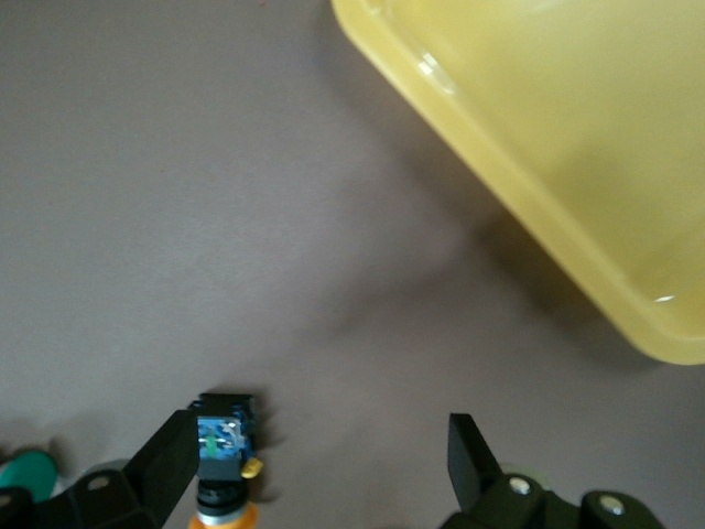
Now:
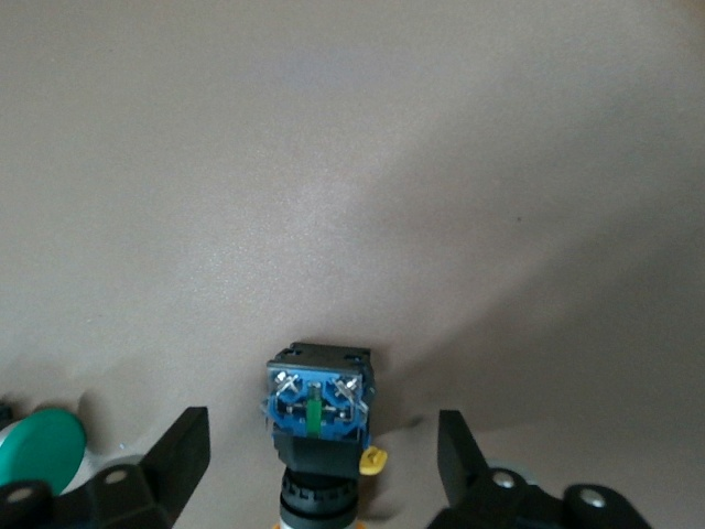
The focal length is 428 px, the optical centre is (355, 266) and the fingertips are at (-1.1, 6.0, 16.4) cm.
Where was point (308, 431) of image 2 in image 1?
[209, 455]
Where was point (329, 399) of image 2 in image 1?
[219, 435]
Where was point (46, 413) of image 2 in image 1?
[25, 455]
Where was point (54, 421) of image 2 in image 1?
[32, 459]
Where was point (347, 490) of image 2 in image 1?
[237, 488]
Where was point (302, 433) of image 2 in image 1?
[205, 457]
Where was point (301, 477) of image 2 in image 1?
[208, 483]
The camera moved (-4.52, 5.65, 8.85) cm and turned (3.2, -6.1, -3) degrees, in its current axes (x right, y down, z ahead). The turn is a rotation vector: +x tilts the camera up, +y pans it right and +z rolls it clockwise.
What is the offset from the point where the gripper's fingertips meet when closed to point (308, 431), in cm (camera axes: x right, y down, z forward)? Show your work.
Match in image 1: (209, 455)
Lens distortion: small
With the camera's turn undone = (209, 455) rotated by (-3.2, 6.1, 3) degrees = (245, 471)
Disparity in x = 245 − 308 = -63 px
Pixels from centre = 245 − 355 = -110 px
Depth = (focal length × move right − pixels from centre × move ahead) ÷ disparity = (428 × (-4.52) − (-110) × 8.85) ÷ (-63) = (-1934.56 − (-973.5)) ÷ (-63) = -961.06 ÷ (-63) = 15.3 cm
Right of the camera = (x − centre x) × depth ÷ focal length = (308 − 355) × 15.3 ÷ 428 = -1.7 cm
Down from the camera = (y − centre y) × depth ÷ focal length = (431 − 266) × 15.3 ÷ 428 = 5.9 cm
Offset = (right, down, depth) − fingertips = (-1.7, 5.9, 15.3) − (-1.1, 6.0, 16.4) = (-0.6, -0.1, -1.1) cm
Between the fingers? yes
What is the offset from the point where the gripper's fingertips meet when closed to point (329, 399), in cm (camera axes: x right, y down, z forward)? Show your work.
Match in image 1: (219, 435)
Lens distortion: small
With the camera's turn undone = (219, 435) rotated by (-3.2, 6.1, 3) degrees = (256, 452)
Disparity in x = 256 − 329 = -73 px
Pixels from centre = 256 − 355 = -99 px
Depth = (focal length × move right − pixels from centre × move ahead) ÷ disparity = (428 × (-4.52) − (-99) × 8.85) ÷ (-73) = (-1934.56 − (-876.15)) ÷ (-73) = -1058.41 ÷ (-73) = 14.5 cm
Right of the camera = (x − centre x) × depth ÷ focal length = (329 − 355) × 14.5 ÷ 428 = -0.9 cm
Down from the camera = (y − centre y) × depth ÷ focal length = (399 − 266) × 14.5 ÷ 428 = 4.5 cm
Offset = (right, down, depth) − fingertips = (-0.9, 4.5, 14.5) − (-1.1, 6.0, 16.4) = (0.2, -1.5, -1.9) cm
Between the fingers? maybe
